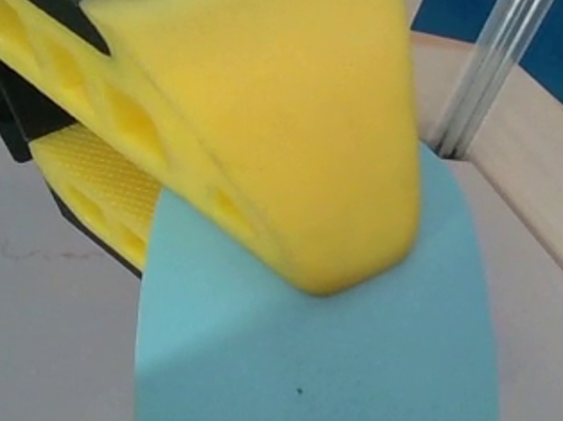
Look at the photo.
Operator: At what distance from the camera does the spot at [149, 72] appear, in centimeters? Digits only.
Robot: 6
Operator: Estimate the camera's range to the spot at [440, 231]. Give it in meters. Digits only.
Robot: 0.08
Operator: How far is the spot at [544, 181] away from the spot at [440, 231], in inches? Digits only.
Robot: 30
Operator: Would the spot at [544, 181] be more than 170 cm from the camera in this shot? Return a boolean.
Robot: false
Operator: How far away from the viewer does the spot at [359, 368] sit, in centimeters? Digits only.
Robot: 8
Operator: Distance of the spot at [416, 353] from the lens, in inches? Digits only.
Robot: 3
